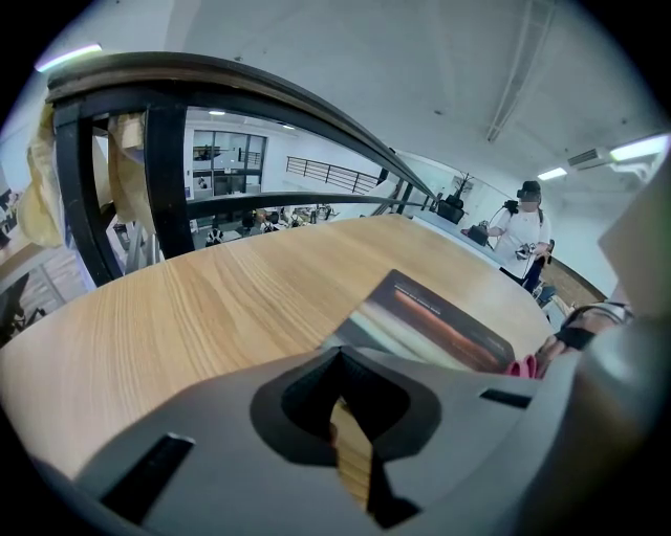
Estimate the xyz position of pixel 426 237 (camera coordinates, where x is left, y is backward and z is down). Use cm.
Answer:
(-31.8, -50.6, -11.2)

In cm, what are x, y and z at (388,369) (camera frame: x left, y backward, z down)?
(-2.8, -7.3, 5.3)

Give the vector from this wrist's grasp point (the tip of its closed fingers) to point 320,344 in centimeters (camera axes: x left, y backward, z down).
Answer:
(2.0, -0.3, 0.5)

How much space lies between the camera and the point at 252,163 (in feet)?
15.930

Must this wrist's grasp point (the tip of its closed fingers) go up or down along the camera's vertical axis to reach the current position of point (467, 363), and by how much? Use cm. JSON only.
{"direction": "down", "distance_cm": 4.5}

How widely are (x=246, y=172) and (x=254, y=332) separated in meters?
6.789

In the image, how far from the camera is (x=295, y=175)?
6009mm

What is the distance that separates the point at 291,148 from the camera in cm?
553.2

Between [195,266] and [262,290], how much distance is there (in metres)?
0.085

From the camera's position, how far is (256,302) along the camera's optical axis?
0.129 meters

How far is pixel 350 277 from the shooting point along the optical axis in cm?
19.5

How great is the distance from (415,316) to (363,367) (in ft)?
0.369

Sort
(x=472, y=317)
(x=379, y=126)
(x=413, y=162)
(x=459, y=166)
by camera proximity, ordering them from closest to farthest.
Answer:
1. (x=472, y=317)
2. (x=459, y=166)
3. (x=379, y=126)
4. (x=413, y=162)

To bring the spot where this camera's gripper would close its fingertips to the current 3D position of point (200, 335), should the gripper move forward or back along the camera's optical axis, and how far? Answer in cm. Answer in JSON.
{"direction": "back", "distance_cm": 2.1}

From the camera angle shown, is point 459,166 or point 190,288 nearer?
point 190,288

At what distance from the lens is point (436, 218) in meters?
1.418

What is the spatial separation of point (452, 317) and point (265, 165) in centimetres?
706.1

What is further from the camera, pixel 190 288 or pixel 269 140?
pixel 269 140

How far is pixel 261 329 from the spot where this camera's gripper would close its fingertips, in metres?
0.065

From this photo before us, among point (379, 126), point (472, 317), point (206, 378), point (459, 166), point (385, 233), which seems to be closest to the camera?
point (206, 378)

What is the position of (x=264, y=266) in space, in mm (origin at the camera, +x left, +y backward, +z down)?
(81, -170, -3)

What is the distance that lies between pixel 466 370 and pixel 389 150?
29.50 inches

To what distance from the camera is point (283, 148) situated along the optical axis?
17.327 feet

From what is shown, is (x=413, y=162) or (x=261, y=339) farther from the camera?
(x=413, y=162)

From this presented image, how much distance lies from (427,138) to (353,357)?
518.6 centimetres

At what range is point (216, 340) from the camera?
3.59 inches

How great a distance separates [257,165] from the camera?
16.490 ft
